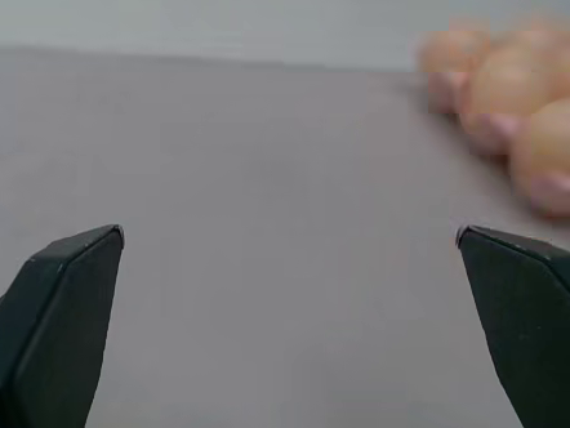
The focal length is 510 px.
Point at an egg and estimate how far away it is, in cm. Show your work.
Location: (455, 49)
Edge pixels: (420, 49), (488, 47)
Apparent span = √((488 − 420)² + (49 − 47)²) = 68 px
True span ≈ 3.6 cm
Distance = focal length × true span ÷ apparent span = 510 × 3.6 ÷ 68 = 27.0 cm
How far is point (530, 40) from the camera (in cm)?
29.1
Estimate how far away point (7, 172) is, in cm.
22.1
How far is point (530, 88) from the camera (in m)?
0.244
